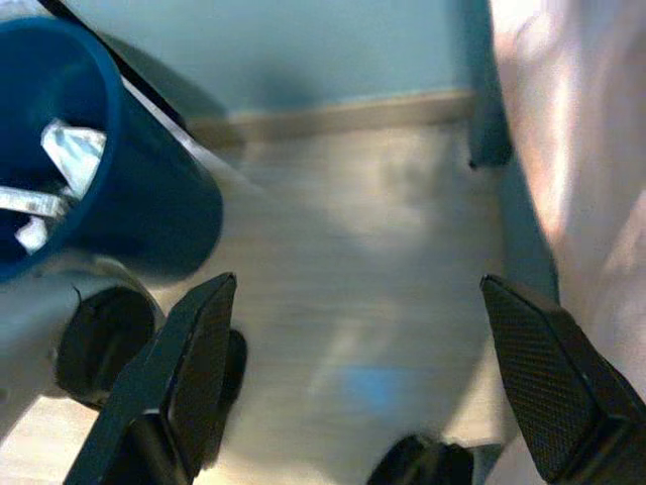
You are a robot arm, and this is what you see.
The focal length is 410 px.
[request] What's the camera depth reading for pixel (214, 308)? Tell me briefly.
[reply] Maybe 90 mm.
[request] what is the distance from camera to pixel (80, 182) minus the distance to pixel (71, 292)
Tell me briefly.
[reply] My estimate is 253 mm.
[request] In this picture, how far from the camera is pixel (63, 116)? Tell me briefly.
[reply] 571 mm from the camera.
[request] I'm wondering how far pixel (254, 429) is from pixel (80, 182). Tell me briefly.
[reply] 402 mm
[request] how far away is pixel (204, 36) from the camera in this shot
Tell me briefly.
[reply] I'd estimate 479 mm.
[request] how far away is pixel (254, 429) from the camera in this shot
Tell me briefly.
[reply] It's roughly 554 mm from the lens.
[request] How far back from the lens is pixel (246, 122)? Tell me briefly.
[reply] It's about 655 mm away.
